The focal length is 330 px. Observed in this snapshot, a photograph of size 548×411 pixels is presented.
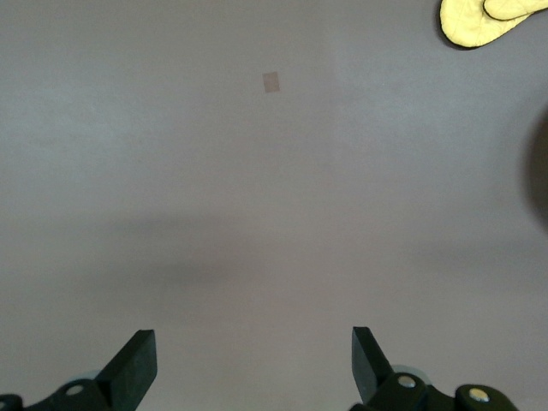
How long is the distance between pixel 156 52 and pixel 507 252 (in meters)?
0.663

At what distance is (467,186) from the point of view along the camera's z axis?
1.767 ft

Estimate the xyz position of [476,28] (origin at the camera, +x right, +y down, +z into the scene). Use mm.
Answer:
(297, -269, 490)

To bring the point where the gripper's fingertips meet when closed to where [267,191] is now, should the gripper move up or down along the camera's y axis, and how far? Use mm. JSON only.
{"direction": "up", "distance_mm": 92}

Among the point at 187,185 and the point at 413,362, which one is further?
the point at 413,362

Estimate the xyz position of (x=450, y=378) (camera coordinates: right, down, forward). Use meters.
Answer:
(0.316, 0.308, 0.596)

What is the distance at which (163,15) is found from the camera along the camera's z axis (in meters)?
0.512

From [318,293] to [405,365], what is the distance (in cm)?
21.1

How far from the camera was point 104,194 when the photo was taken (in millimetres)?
562

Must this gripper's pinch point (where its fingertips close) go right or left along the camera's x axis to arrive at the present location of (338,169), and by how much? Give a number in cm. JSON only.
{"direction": "right", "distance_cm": 11.1}

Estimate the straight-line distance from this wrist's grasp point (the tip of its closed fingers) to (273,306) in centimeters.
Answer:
43.3

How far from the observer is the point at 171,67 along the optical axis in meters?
0.524

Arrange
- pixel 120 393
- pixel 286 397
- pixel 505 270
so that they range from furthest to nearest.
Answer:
pixel 286 397, pixel 505 270, pixel 120 393

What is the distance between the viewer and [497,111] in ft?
1.700

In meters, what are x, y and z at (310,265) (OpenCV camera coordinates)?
(0.058, 0.096, 0.569)

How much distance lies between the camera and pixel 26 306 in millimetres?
601

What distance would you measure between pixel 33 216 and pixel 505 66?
2.664 feet

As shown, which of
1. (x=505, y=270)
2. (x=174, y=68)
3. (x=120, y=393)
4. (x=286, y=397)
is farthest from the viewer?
(x=286, y=397)

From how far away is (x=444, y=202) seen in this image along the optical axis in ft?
1.785

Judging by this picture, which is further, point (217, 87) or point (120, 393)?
point (217, 87)

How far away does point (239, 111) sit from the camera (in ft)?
1.744

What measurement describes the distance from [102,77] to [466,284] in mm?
697

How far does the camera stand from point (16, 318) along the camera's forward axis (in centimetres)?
60.5

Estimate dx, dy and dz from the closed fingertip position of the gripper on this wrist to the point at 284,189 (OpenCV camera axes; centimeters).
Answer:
(2.4, -9.4, 38.5)

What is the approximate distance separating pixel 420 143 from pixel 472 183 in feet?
0.357

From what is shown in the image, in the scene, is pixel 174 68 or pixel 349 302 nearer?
pixel 174 68

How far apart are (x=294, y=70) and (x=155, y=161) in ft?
0.886
